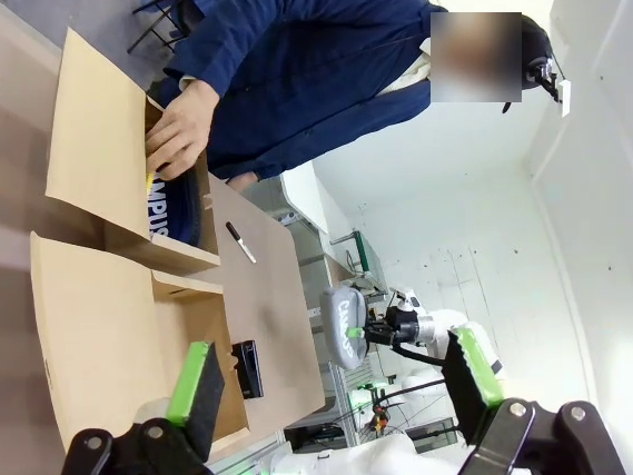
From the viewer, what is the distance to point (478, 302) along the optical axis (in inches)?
135.40

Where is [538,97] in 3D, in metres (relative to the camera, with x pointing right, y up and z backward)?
(1.804, 1.139, -2.795)

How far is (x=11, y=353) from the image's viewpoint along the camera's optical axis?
31.6 centimetres

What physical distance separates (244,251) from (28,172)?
609 millimetres

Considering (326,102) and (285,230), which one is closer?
(326,102)

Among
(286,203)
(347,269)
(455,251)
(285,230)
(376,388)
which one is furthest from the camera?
(455,251)

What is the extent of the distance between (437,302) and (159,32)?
10.269ft

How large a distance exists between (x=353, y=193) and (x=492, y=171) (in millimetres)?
1400

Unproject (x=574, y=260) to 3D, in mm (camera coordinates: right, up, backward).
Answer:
(2288, -201, -3070)

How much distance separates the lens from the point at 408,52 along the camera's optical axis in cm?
81.7

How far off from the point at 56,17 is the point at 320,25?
1.380 metres

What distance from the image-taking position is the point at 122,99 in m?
0.482

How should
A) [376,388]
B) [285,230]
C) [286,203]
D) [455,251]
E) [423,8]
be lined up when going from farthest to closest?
[455,251] > [376,388] > [286,203] > [285,230] > [423,8]

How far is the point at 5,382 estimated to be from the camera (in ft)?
0.973

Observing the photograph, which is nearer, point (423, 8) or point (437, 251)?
point (423, 8)

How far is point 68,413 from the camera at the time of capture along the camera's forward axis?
0.816ft

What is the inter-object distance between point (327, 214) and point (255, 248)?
5.310 ft

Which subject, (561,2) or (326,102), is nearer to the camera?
(326,102)

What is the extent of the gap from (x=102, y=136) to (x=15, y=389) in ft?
0.993

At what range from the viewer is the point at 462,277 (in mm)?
3550

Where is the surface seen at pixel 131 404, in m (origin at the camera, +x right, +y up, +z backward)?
(-0.178, -0.160, -0.338)

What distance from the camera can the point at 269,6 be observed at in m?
0.628

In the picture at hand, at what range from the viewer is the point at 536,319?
323.1 centimetres
